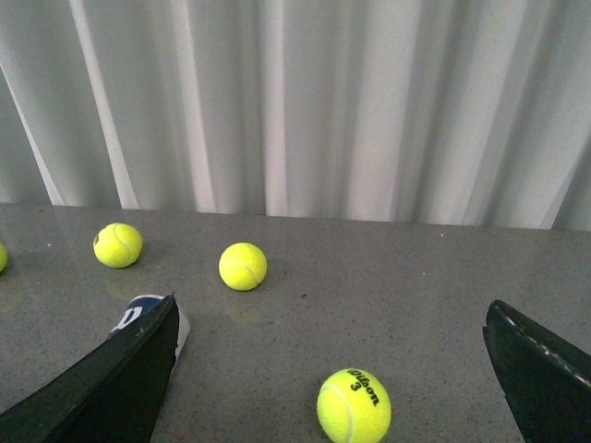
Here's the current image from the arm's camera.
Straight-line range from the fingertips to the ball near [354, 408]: 26.1 cm.
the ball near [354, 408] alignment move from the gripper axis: 4.2 cm right and 22.7 cm down.
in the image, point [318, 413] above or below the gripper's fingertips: Below.
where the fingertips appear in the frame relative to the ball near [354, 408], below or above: Above.
